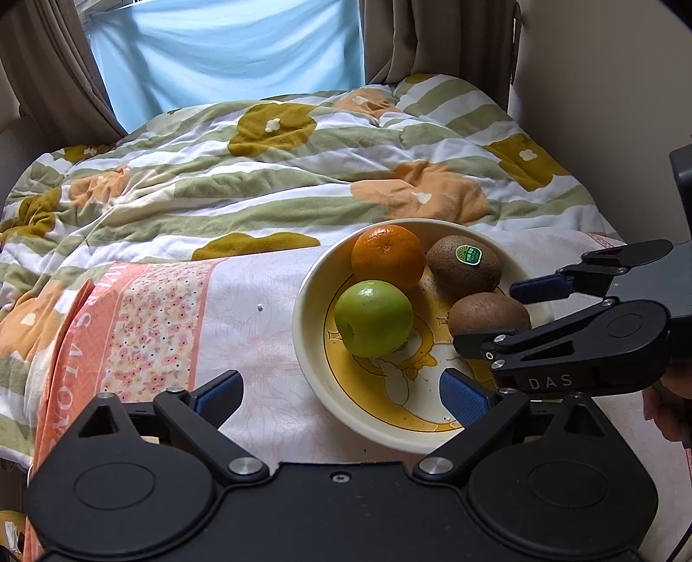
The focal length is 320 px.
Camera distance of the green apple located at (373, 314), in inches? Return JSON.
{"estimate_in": 8.2}

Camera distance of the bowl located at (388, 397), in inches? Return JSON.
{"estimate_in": 8.6}

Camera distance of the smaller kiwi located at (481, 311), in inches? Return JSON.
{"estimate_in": 8.2}

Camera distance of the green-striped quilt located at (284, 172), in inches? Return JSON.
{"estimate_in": 27.2}

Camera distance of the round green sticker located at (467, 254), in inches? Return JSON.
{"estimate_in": 9.5}

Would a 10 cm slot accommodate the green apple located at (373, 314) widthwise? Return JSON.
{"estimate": true}

